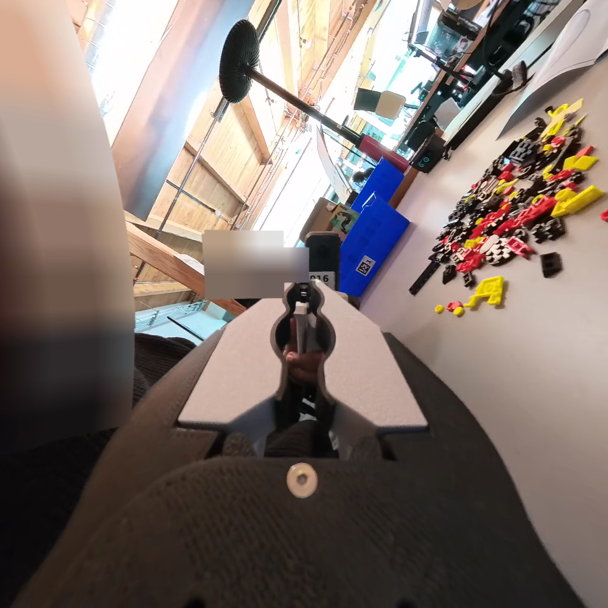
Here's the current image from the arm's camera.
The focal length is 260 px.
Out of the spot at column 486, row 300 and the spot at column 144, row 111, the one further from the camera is the spot at column 144, row 111.
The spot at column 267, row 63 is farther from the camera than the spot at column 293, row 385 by 395 cm.
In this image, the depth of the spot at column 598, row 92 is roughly 21 cm.
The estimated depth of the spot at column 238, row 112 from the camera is 441 cm.
